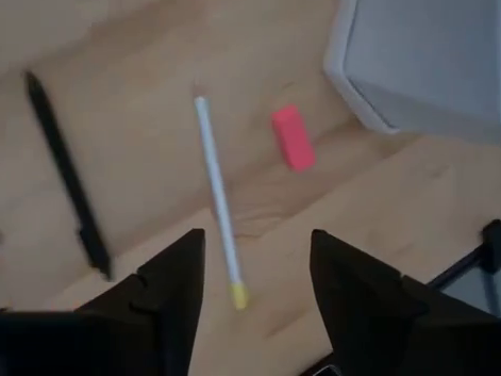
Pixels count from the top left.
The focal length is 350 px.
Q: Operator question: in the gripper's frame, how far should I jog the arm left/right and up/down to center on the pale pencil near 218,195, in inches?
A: Go 0.8 in to the left and 1.6 in down.
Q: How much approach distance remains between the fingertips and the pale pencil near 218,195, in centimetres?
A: About 14.8 cm.
